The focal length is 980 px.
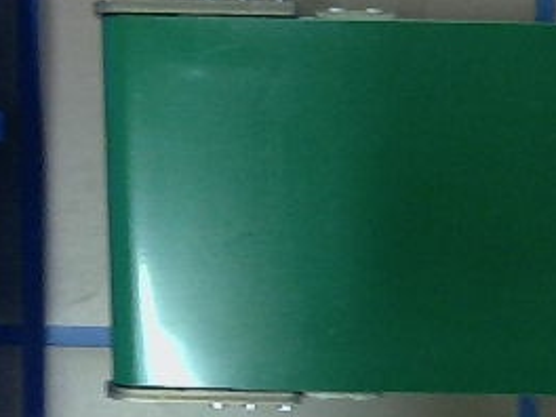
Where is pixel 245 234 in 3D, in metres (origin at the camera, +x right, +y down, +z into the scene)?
(-0.013, 0.011, 0.392)

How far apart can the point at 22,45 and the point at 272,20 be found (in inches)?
5.41

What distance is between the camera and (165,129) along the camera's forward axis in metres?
0.392

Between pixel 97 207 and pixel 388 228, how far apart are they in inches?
5.86

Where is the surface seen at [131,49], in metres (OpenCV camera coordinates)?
(-0.057, -0.061, 0.392)

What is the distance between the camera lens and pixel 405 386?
390 millimetres

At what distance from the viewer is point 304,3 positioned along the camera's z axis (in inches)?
18.03

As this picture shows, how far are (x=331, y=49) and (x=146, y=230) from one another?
0.336ft

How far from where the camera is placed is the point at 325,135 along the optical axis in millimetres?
390

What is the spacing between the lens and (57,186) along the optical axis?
1.527 ft

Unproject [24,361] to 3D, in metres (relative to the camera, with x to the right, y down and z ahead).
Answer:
(-0.121, 0.073, 0.469)

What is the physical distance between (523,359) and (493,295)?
2.9 centimetres

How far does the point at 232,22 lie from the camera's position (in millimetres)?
389

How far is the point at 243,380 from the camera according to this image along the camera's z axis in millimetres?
392

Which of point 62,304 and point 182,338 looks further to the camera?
point 62,304

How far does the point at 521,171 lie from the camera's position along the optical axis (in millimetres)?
387

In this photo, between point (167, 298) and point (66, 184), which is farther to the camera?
point (66, 184)

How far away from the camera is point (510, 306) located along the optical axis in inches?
15.27

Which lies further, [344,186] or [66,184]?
[66,184]

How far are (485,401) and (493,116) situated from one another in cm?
14.9

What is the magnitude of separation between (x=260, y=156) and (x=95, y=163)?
0.106 meters
